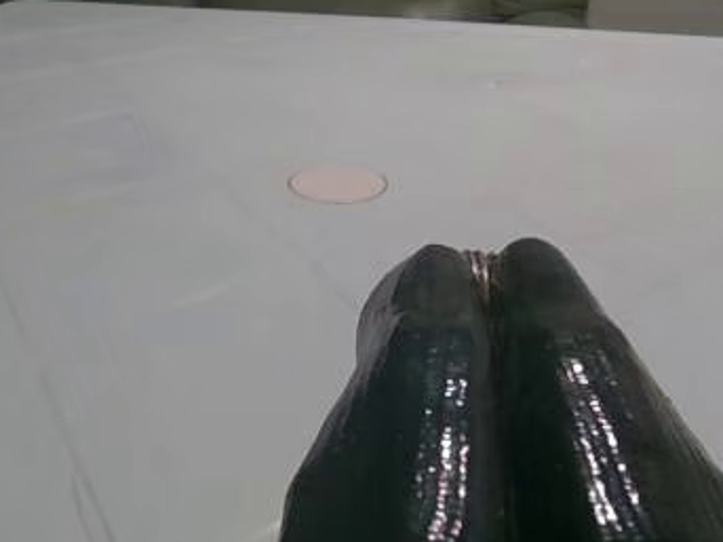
What's the z-distance of the spot at 45,313 from the camera? Tell me briefly. Estimated at 0.314 meters.
what depth is the spot at 93,450 at
Tell me briefly. About 0.249 meters from the camera.
From the camera, how far is the spot at 28,494? Tell me briefly. Maybe 0.234 meters.
I'd like to know the distance between the spot at 45,313 and the spot at 93,450. Answer in a sentence. I'd say 0.083 meters.
Estimate the distance from the camera to the spot at 509,209. Tell me briefly. Approximately 0.394 meters.
